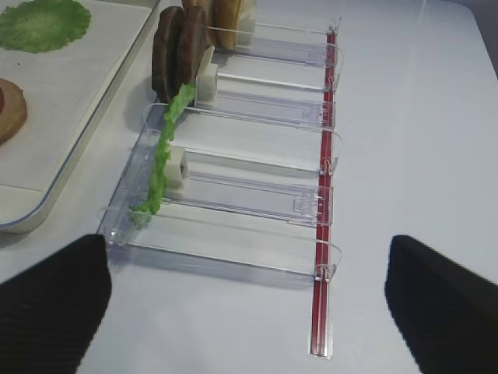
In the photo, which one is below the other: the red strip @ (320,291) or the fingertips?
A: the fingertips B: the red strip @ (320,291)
B
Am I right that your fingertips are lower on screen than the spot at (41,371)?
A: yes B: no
B
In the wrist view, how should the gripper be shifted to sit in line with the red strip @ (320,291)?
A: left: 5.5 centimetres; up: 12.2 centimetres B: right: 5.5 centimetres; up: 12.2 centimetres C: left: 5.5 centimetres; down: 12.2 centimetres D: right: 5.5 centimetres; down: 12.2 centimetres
D
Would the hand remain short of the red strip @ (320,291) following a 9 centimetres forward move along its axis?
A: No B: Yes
B
